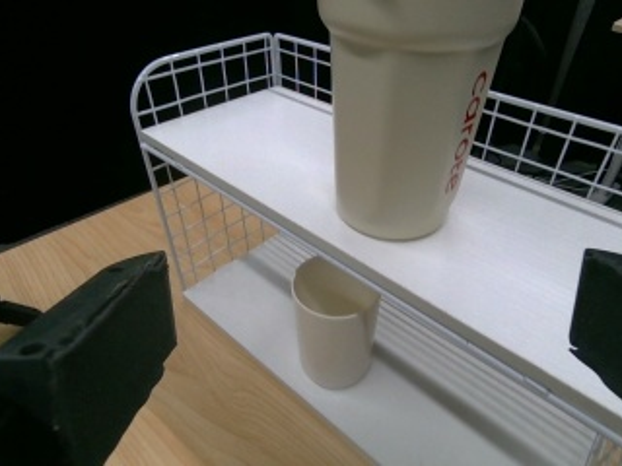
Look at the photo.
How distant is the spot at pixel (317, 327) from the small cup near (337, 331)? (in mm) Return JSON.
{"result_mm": 15}
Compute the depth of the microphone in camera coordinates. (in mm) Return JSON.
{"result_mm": null}
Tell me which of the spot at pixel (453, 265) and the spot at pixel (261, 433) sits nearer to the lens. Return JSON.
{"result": "spot at pixel (453, 265)"}
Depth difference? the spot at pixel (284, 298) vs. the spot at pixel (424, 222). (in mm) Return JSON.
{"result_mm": 226}
